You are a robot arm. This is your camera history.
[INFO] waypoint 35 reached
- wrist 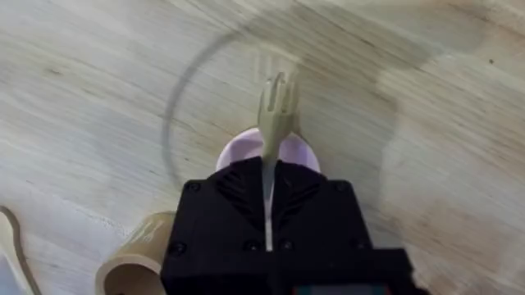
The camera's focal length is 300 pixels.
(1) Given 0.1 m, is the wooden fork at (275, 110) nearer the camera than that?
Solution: No.
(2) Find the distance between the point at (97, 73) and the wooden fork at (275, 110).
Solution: 0.143 m.
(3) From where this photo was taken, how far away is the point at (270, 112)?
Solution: 0.191 m.
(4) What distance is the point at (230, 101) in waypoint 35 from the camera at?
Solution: 0.226 m.
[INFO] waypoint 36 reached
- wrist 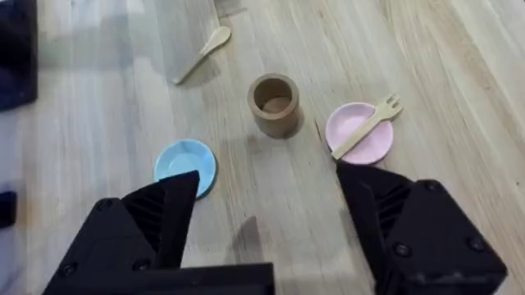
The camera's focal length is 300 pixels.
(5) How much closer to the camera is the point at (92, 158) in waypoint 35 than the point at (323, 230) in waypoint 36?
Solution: 0.099 m.
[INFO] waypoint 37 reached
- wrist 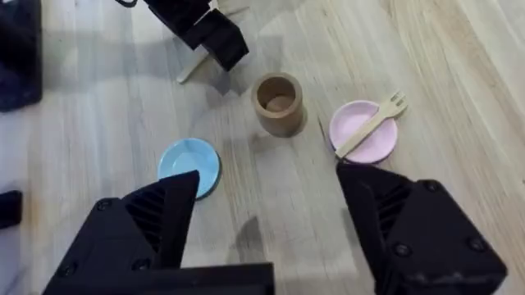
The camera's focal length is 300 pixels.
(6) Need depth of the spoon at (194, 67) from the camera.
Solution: 0.425 m.
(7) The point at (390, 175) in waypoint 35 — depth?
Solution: 0.232 m.
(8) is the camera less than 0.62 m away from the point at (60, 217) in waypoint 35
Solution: Yes.
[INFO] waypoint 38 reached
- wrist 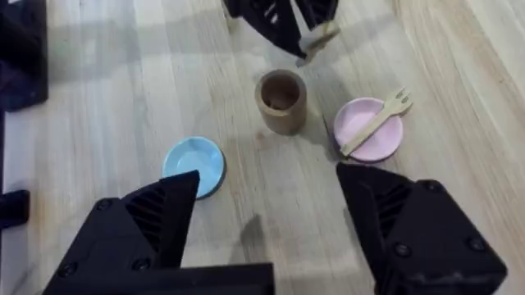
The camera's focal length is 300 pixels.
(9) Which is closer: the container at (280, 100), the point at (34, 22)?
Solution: The container at (280, 100).
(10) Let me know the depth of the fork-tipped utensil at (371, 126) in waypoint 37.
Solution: 0.356 m.
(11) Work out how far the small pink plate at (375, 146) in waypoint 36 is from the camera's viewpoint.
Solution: 0.357 m.
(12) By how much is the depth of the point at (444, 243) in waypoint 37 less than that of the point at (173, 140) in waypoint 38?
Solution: 0.296 m.
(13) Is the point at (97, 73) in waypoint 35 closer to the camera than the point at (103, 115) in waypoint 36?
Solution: Yes.
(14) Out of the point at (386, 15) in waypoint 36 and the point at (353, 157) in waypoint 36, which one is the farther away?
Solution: The point at (386, 15) in waypoint 36.
